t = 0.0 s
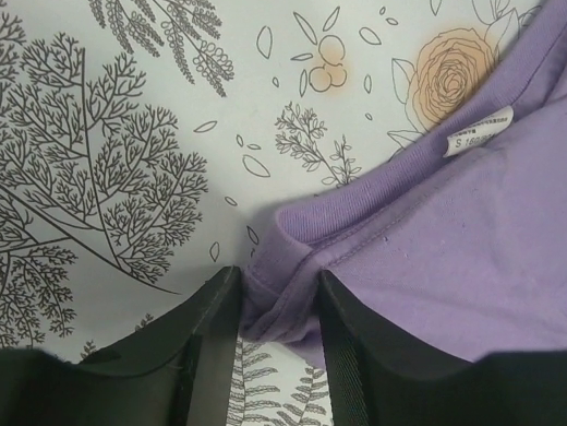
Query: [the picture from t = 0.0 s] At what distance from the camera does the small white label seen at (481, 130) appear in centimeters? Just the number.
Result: 15.5
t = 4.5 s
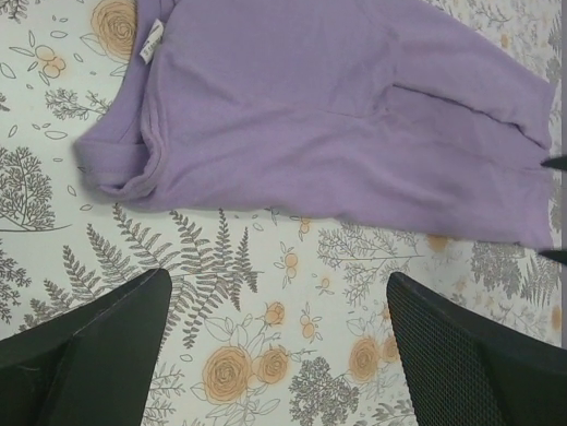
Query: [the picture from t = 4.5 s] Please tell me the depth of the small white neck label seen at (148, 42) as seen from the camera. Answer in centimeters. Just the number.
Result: 26.3
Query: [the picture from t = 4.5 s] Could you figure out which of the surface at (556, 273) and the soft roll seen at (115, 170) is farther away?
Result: surface at (556, 273)
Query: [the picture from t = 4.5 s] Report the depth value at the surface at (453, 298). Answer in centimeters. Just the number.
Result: 48.7
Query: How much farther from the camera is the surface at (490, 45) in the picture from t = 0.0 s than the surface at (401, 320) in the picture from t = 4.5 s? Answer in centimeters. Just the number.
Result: 3.0
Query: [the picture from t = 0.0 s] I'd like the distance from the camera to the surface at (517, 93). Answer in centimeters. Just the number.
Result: 16.4
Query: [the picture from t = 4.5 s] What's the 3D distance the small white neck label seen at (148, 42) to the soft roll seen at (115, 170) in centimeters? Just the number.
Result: 8.4
